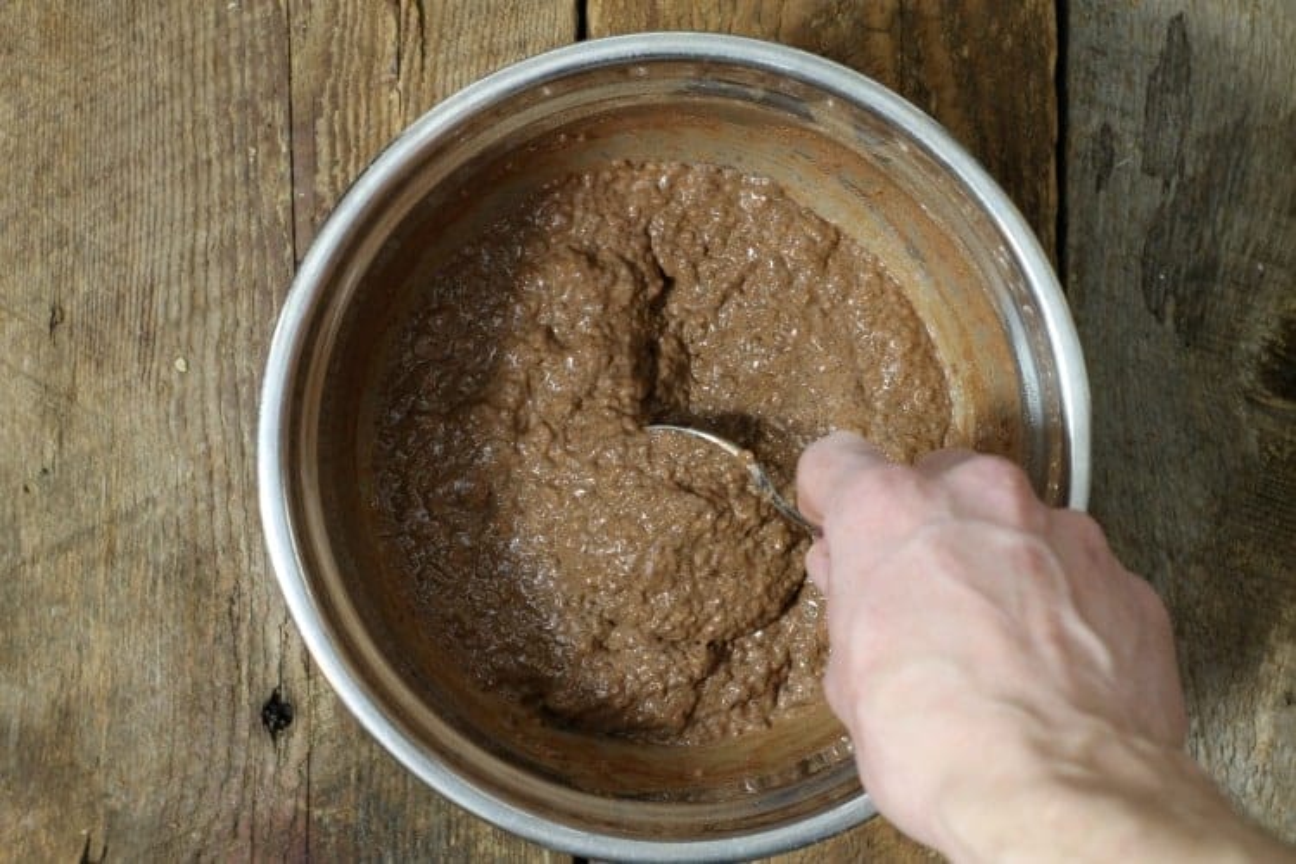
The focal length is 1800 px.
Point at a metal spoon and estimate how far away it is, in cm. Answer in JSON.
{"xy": [750, 469], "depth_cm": 49.5}
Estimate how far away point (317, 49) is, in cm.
52.2
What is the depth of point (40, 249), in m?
0.53
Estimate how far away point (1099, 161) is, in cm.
53.2
